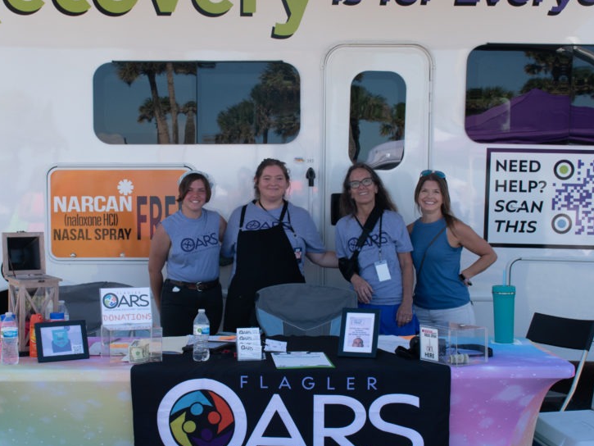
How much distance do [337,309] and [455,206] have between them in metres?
1.03

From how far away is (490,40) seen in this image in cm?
407

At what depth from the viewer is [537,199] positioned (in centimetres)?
407

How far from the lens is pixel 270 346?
2918 mm

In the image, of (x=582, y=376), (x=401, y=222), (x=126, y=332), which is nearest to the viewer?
(x=126, y=332)

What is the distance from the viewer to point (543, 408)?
4431 mm

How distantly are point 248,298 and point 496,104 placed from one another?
188 cm

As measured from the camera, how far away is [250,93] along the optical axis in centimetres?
401

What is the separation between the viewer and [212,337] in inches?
125

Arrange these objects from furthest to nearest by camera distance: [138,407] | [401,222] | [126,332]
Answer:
[401,222] > [126,332] > [138,407]

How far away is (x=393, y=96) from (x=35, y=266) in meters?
2.31

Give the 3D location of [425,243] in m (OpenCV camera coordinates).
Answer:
(0.71, 0.12, 3.73)

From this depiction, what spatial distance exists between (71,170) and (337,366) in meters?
2.12

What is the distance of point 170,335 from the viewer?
3.75 meters

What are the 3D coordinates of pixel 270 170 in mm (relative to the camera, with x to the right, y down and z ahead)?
(-149, -293, 3755)

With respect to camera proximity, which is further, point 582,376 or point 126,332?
point 582,376

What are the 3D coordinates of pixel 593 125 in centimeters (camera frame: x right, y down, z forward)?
(176, -58, 409)

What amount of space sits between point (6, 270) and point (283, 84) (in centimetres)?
195

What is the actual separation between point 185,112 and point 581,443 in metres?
2.68

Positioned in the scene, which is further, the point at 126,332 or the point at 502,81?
the point at 502,81

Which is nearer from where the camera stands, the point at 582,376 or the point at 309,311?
the point at 309,311

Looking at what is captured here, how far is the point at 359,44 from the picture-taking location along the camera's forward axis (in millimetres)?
4053

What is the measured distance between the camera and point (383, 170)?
4099mm
